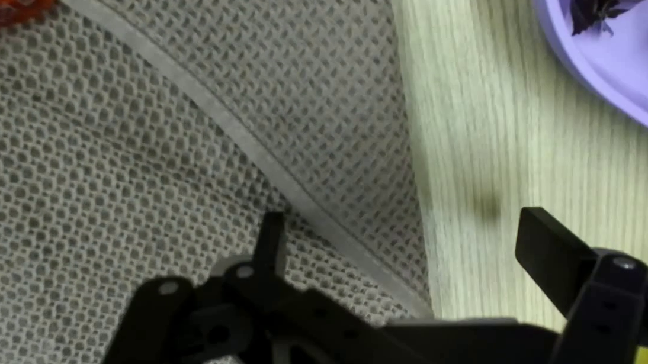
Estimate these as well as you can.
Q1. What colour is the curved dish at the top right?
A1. It is light purple.

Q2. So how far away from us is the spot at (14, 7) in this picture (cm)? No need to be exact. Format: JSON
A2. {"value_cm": 14}

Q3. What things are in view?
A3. A grey-brown textured cloth, a pale wood-grain table, part of a purple dish with something dark in it, a bit of something red, a bit of something yellow, and black gripper jaws.

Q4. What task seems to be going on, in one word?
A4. Folding

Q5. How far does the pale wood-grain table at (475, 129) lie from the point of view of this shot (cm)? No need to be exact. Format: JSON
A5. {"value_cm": 17}

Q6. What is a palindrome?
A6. It is a word or phrase that reads the same forwards and backwards.

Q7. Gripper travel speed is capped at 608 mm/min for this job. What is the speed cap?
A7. 608 mm/min

